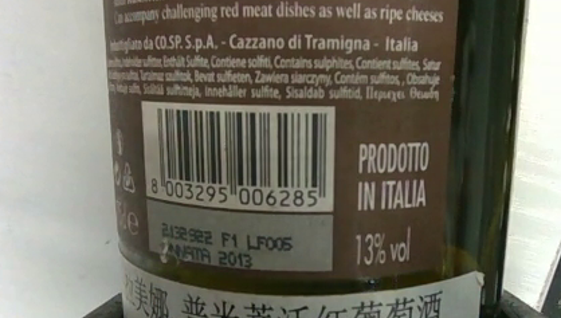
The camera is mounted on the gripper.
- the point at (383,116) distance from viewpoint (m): 0.075
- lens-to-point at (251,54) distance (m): 0.074
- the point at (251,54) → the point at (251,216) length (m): 0.021
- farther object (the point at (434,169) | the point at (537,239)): point at (537,239)
